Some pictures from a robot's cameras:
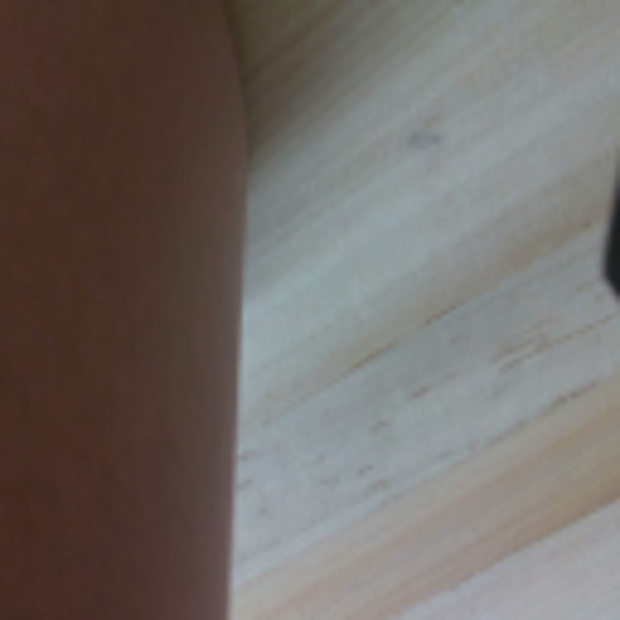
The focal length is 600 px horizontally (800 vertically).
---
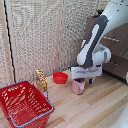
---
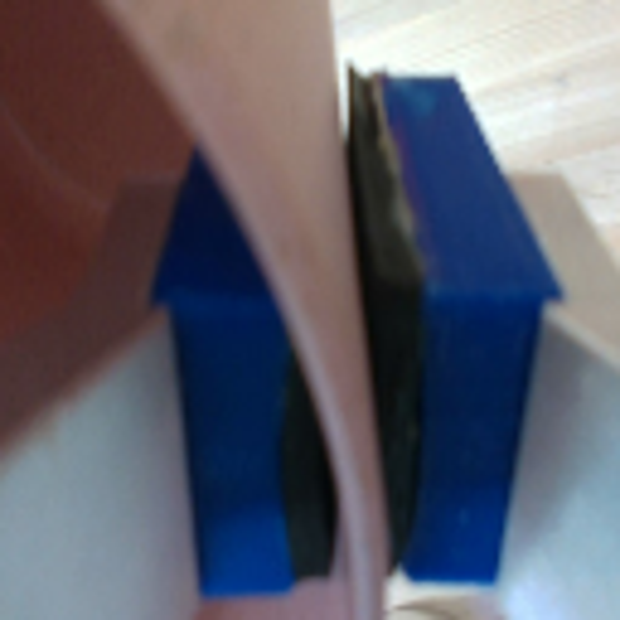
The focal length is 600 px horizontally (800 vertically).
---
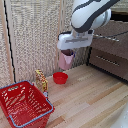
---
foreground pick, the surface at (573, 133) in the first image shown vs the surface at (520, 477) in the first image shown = surface at (573, 133) in the first image shown
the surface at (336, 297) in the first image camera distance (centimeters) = 12.5
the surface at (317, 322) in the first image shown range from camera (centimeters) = 12.8
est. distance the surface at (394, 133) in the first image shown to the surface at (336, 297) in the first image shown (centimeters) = 2.9
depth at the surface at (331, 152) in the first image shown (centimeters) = 11.1
